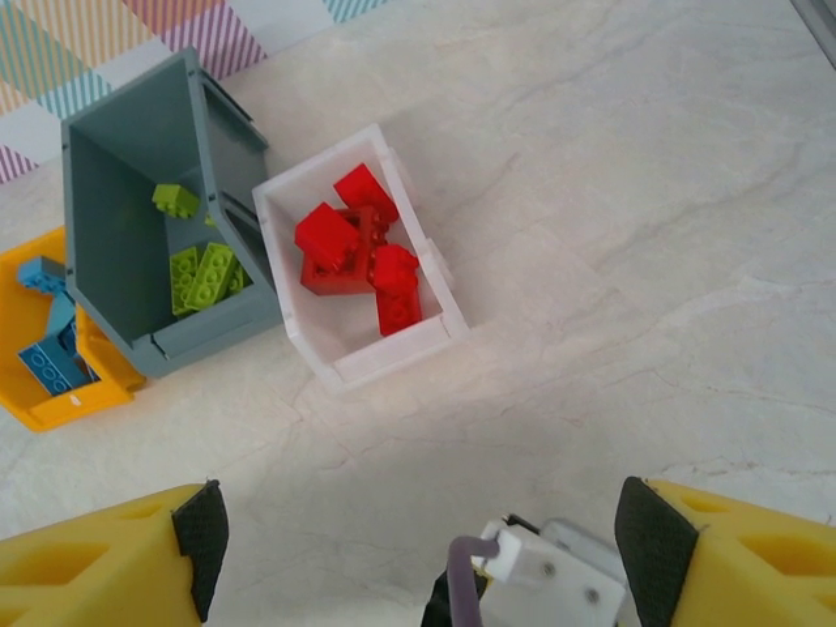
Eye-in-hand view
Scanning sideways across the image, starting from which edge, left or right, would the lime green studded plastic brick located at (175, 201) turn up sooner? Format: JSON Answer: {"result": "left"}
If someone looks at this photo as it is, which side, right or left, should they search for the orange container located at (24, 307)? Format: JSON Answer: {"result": "left"}
